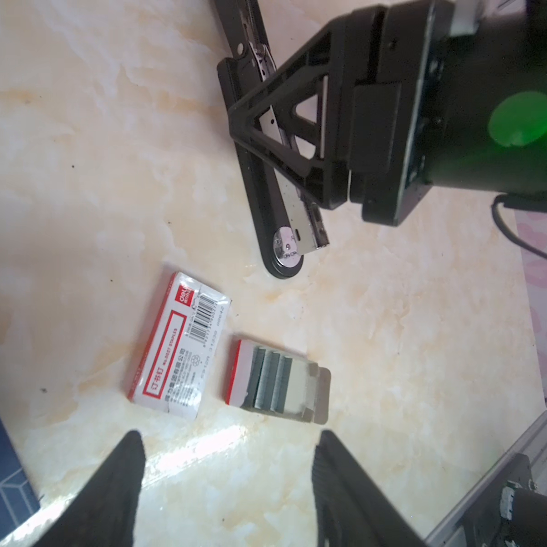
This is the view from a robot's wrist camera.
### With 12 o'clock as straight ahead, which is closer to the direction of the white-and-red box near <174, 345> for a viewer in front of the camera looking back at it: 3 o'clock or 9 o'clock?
3 o'clock.

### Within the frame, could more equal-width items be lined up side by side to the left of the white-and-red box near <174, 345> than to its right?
No.

